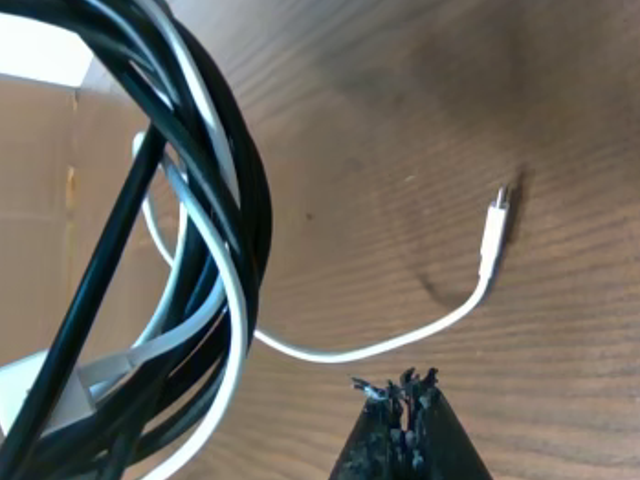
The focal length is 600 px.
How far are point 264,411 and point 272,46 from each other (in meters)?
0.210

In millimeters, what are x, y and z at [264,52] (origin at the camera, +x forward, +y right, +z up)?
(363, -32, 113)

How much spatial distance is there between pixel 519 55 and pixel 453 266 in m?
0.075

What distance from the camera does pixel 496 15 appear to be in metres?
0.198

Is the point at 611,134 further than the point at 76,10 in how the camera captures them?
Yes

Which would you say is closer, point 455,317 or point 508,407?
point 508,407

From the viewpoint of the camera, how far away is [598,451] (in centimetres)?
15.5

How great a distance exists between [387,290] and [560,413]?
3.60 inches

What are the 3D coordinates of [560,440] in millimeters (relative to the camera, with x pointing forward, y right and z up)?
(166, 70, -58)

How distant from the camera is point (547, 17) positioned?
17.8cm

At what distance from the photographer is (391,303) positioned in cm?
24.1

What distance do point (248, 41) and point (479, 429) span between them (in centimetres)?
28.8

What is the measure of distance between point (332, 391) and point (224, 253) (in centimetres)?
17.7

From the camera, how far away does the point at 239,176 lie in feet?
0.389

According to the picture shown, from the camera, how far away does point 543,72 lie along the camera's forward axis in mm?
179

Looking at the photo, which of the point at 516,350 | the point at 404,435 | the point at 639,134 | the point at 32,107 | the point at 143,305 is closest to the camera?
the point at 404,435

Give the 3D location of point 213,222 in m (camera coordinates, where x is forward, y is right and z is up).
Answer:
(0.115, -0.020, 0.003)

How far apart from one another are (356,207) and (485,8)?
0.101 meters

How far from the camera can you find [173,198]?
0.500 m

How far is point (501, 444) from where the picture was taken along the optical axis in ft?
0.609

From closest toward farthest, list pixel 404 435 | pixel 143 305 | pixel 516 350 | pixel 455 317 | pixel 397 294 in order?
1. pixel 404 435
2. pixel 516 350
3. pixel 455 317
4. pixel 397 294
5. pixel 143 305

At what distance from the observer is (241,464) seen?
0.360 metres

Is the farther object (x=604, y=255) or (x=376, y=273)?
(x=376, y=273)
